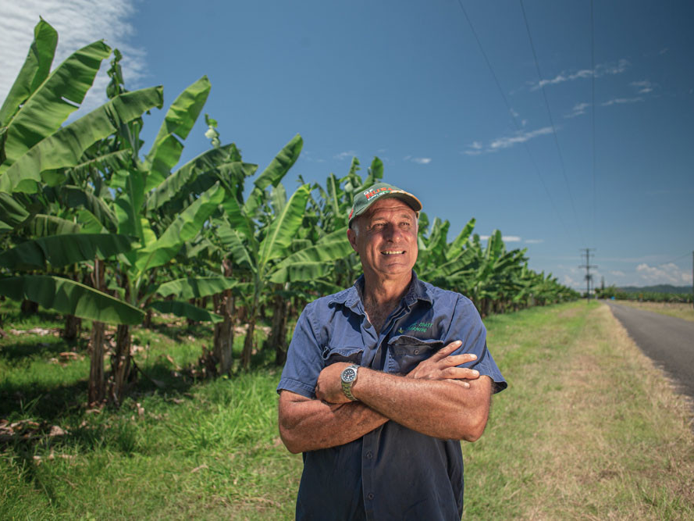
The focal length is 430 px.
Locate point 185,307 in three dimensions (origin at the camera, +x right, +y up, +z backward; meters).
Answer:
(-2.38, -0.69, -6.26)

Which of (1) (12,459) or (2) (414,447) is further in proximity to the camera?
(1) (12,459)

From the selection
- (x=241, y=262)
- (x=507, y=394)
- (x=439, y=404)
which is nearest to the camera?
(x=439, y=404)

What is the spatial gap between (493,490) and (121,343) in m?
4.97

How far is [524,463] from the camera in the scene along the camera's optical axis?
415cm

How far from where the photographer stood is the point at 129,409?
224 inches

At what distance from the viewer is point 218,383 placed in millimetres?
6889

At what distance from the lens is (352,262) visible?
10.6 m

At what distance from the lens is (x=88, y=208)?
18.0ft

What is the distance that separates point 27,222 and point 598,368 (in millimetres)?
9654

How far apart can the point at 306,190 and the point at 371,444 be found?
6117 millimetres

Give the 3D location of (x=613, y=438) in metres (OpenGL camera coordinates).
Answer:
(2.87, -1.92, -4.64)

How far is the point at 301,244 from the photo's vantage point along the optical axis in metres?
8.92

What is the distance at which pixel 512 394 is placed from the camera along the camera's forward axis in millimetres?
6491

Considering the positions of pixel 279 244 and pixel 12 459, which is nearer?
pixel 12 459

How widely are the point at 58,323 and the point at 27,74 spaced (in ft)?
29.3

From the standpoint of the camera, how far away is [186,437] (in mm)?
4655

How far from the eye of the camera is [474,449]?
4477mm

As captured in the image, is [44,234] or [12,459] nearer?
[12,459]

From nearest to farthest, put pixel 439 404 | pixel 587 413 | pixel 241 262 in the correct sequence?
pixel 439 404, pixel 587 413, pixel 241 262

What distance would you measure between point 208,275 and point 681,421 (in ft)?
24.3

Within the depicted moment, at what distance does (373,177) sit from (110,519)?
27.3 feet

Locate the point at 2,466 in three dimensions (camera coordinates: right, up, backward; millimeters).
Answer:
(-2927, -1753, -3600)
